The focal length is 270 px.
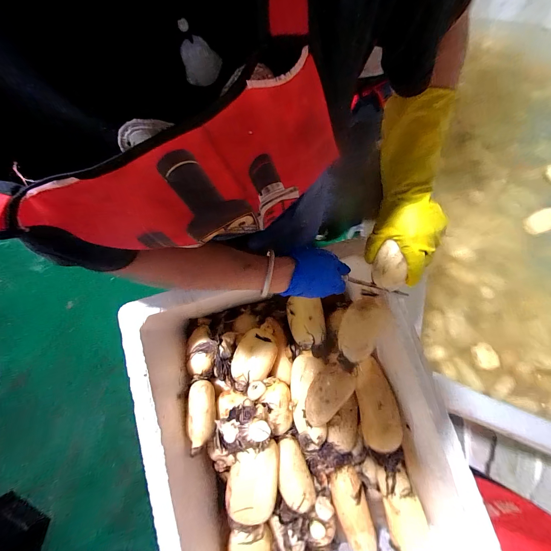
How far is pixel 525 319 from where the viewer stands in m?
0.93

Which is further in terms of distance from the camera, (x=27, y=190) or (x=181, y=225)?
(x=181, y=225)

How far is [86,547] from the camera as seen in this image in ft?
3.19

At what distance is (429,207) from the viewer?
0.36 meters

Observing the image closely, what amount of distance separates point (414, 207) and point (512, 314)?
892mm

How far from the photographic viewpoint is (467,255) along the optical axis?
3.083ft

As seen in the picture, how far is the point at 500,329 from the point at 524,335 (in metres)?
0.07

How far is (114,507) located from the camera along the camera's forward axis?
1103 mm

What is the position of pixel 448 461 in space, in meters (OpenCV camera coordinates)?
(0.250, 0.268, 0.389)

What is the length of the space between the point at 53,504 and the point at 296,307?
4.232 feet

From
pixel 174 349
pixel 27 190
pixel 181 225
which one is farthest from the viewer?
pixel 174 349

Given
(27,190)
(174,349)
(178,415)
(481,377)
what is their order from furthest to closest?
(481,377) > (174,349) > (178,415) > (27,190)

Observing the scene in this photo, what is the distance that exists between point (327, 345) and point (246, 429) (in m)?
0.22

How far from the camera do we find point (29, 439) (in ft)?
3.52

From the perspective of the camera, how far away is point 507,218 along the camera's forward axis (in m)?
0.97

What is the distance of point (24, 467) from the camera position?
1.03m

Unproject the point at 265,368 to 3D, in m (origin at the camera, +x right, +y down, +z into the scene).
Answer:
(-0.020, 0.185, 0.537)

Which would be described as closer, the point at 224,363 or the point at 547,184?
the point at 224,363

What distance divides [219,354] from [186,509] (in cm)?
24.2

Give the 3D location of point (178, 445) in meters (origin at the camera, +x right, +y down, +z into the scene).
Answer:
(-0.158, 0.276, 0.438)

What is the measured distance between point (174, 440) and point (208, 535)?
7.01 inches

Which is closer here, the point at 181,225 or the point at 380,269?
the point at 181,225

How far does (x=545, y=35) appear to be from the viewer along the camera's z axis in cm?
97.6
